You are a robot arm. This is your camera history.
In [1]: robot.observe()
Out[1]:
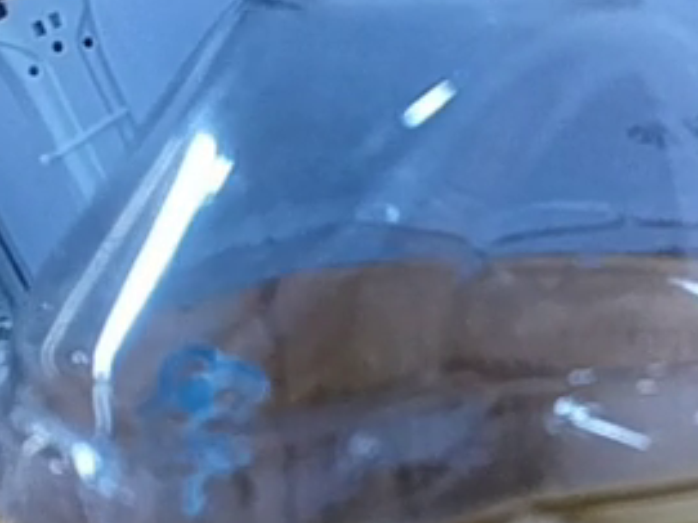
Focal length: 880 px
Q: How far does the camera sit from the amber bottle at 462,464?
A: 0.049 m
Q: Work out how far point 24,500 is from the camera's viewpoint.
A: 0.052 m
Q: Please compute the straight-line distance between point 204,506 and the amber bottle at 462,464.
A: 0.015 m
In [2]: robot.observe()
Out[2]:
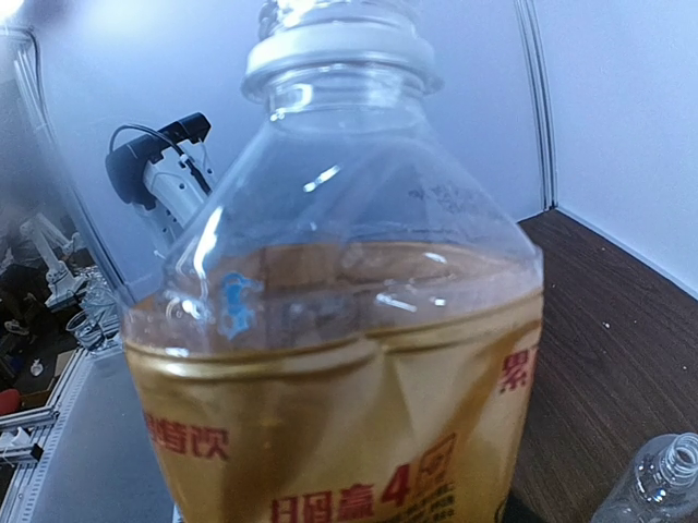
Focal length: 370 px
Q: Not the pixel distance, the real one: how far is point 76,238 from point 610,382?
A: 1.481 m
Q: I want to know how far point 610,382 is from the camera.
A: 0.375 m
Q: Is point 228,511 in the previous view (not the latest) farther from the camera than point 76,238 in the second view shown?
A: no
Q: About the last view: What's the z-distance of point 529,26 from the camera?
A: 0.622 m
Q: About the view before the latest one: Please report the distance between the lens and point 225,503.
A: 0.049 m
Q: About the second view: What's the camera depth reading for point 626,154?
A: 0.524 m
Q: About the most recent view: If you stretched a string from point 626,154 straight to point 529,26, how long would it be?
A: 0.343 m
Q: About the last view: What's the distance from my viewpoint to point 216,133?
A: 0.619 m
